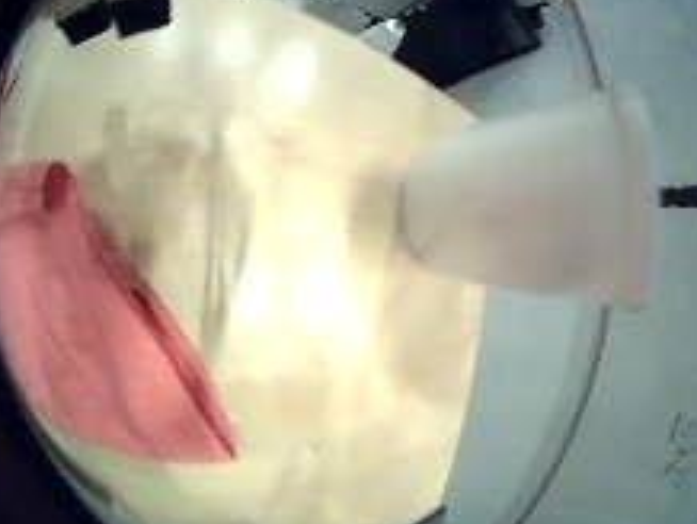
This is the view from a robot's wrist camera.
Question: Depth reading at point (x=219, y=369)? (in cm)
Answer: around 17.8 cm

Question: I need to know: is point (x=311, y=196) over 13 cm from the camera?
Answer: yes

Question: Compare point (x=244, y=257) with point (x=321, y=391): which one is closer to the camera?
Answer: point (x=244, y=257)

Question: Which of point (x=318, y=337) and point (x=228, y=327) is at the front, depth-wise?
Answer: point (x=228, y=327)

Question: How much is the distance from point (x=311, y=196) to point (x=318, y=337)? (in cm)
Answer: around 11.9 cm

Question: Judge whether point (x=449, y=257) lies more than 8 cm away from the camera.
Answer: yes

